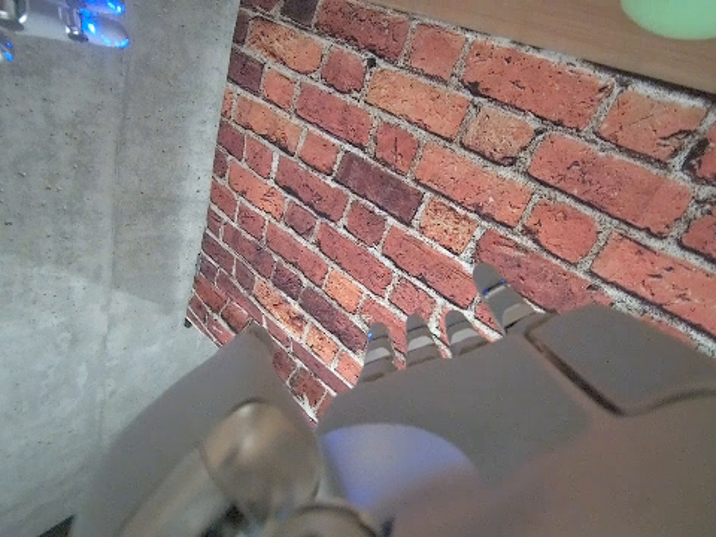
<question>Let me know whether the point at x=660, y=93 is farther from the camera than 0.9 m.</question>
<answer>No</answer>
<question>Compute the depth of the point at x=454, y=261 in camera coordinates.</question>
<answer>0.533 m</answer>
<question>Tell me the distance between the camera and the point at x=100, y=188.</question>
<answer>0.760 m</answer>
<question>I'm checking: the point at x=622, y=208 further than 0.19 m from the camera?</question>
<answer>Yes</answer>
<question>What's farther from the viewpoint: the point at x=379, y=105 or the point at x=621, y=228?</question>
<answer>The point at x=379, y=105</answer>
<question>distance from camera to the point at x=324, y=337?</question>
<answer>0.729 m</answer>
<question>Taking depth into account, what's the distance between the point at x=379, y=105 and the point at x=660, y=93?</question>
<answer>0.375 m</answer>
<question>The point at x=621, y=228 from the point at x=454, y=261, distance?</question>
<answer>0.219 m</answer>
